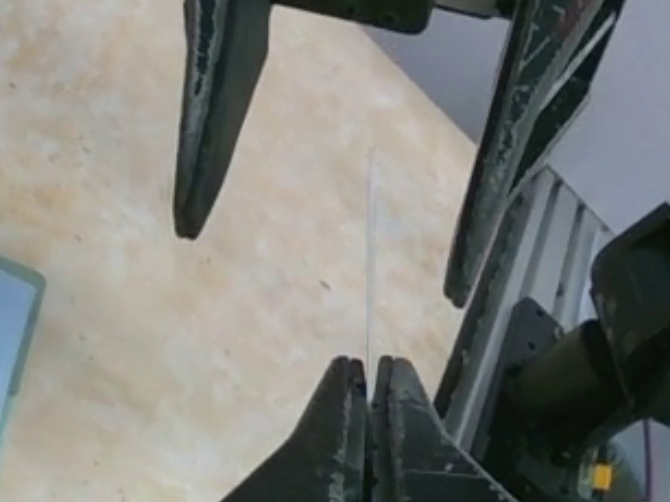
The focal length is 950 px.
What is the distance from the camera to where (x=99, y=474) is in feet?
1.129

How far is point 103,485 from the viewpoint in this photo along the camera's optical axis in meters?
0.343

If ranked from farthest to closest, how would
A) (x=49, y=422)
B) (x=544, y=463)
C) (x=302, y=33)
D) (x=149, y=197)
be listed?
(x=302, y=33) > (x=544, y=463) > (x=149, y=197) > (x=49, y=422)

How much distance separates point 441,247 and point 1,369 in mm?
341

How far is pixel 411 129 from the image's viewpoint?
2.257ft

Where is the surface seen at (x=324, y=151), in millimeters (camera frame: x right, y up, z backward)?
(-6, 62, -589)

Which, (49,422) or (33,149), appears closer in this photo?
(49,422)

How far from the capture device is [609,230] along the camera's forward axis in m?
0.826

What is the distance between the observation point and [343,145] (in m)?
0.609

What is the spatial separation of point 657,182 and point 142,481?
57.3 cm

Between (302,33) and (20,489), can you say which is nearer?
(20,489)

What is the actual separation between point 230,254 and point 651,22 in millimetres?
440

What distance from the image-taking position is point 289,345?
1.500 ft

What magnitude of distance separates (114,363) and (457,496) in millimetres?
308

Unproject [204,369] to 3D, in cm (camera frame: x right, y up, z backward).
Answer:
(-5.6, -5.1, -40.9)

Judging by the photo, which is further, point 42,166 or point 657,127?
point 657,127

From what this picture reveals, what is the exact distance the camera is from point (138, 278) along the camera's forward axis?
416 mm

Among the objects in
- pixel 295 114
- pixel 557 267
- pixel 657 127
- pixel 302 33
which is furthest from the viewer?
pixel 657 127

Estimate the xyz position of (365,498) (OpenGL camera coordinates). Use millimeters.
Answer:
(3, -25, -93)

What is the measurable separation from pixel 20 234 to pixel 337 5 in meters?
0.205

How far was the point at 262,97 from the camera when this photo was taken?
57.8 cm

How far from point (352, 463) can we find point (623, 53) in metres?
0.714

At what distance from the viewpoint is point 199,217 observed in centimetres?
19.2
